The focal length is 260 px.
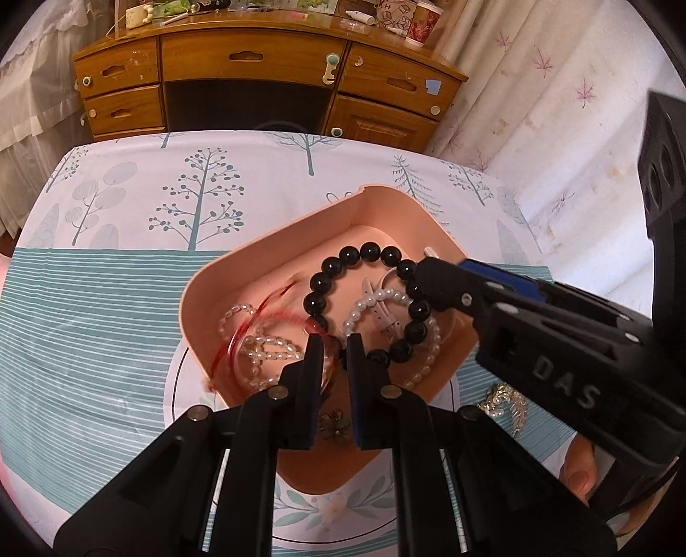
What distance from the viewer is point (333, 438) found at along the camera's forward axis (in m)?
0.132

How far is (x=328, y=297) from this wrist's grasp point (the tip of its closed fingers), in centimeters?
5.3

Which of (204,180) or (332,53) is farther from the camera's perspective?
(332,53)

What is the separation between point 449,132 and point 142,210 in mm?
785

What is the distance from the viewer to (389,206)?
20.0 centimetres

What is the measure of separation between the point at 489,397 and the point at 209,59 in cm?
82.9

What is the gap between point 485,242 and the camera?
0.865 feet

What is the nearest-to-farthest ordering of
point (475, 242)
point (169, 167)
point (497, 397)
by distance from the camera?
point (497, 397)
point (169, 167)
point (475, 242)

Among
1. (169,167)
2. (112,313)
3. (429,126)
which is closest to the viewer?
(112,313)

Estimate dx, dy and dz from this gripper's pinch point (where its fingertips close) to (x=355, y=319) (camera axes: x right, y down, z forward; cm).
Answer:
(1.3, -0.2, 3.5)

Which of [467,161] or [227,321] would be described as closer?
[227,321]

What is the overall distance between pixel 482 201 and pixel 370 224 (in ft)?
0.635

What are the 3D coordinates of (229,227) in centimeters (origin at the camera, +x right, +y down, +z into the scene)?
(-8.4, -3.3, 19.2)

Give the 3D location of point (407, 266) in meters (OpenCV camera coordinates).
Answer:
(0.050, -0.002, 0.179)

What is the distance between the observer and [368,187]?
0.180 m

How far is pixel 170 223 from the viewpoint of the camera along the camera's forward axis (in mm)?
180

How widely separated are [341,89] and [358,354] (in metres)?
0.710

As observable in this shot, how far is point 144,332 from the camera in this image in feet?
0.453

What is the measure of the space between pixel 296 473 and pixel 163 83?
0.860 m

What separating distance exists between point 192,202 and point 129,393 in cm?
15.8

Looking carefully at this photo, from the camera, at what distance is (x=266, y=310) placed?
167 mm

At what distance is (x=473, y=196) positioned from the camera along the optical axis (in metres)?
0.303

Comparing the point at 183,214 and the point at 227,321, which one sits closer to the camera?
the point at 227,321

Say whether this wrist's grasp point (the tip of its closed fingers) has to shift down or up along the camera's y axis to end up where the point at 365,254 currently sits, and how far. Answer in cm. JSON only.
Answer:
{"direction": "up", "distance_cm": 4.5}

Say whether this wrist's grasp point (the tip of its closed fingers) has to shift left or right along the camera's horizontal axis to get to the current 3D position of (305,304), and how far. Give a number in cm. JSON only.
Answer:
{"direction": "left", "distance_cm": 1.9}

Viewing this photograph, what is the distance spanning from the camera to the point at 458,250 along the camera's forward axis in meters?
0.176

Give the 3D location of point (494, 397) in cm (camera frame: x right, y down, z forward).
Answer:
(12.7, 10.3, 16.5)
